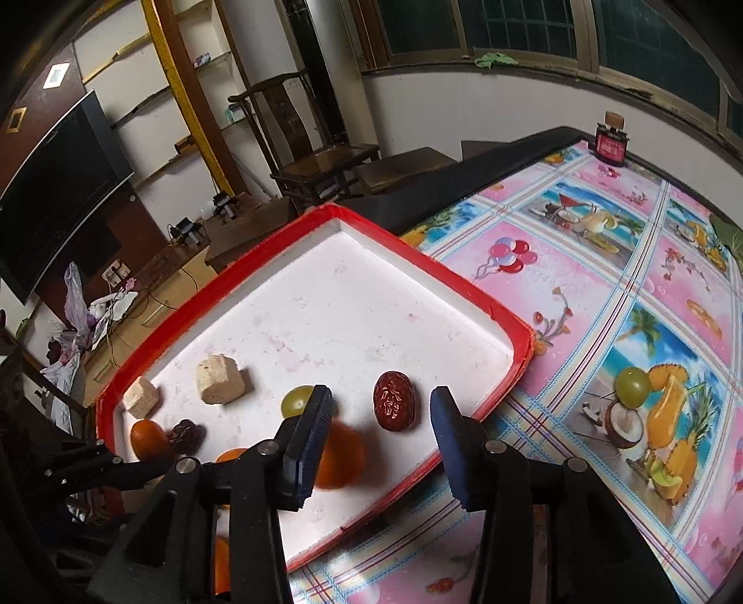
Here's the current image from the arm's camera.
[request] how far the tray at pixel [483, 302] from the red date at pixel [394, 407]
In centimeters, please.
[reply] 7.8 centimeters
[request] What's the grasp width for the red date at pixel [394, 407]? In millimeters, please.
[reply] 23 millimeters
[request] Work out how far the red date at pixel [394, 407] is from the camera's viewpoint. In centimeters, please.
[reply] 13.9 centimeters
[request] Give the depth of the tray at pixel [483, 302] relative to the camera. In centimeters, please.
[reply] 15.9 centimeters
